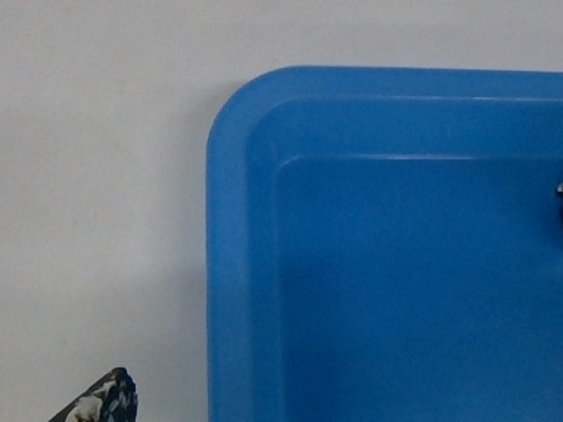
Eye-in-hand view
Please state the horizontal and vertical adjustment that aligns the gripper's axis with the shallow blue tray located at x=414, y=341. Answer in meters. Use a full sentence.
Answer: The in-plane displacement from the gripper axis to the shallow blue tray located at x=414, y=341 amounts to 0.022 m right and 0.069 m down.
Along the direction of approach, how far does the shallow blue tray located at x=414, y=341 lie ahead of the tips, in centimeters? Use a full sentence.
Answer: Moving straight along its axis, the tool tip reaches the level of the shallow blue tray located at x=414, y=341 after 9.6 cm.
